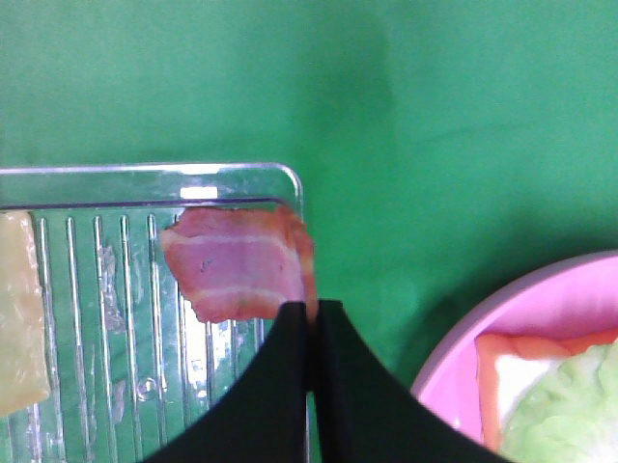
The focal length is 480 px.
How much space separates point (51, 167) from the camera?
19.8 centimetres

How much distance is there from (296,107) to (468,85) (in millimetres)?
75

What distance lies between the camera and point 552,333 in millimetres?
214

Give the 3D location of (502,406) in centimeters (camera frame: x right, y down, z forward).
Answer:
(8.0, 8.1, 19.8)

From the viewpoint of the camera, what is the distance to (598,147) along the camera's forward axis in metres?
0.214

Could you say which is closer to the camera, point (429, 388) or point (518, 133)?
point (429, 388)

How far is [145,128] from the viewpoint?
0.199 meters

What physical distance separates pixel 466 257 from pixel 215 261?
4.37 inches

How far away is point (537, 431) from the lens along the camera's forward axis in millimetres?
196

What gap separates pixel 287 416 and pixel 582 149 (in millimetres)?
198

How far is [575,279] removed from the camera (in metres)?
0.208

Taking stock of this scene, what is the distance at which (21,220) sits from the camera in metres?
0.199

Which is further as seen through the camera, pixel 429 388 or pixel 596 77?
pixel 596 77

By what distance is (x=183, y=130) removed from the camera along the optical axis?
0.200m

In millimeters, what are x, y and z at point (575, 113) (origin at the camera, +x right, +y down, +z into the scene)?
(118, -43, 212)

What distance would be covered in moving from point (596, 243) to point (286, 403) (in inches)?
7.78

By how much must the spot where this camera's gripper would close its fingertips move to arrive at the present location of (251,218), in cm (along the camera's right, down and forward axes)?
(-2.3, -2.8, 7.9)

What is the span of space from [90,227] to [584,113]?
0.219m

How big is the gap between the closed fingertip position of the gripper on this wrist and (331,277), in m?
0.092

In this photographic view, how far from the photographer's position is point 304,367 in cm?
9.3

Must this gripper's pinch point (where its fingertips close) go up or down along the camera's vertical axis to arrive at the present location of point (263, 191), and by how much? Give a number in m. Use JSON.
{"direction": "up", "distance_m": 0.040}

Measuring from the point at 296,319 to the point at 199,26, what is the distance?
142 millimetres

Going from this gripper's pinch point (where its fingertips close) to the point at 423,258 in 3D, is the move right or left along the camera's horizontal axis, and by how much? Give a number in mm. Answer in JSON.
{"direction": "right", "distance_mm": 52}

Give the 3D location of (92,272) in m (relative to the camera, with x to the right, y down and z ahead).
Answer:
(-0.091, 0.026, 0.204)
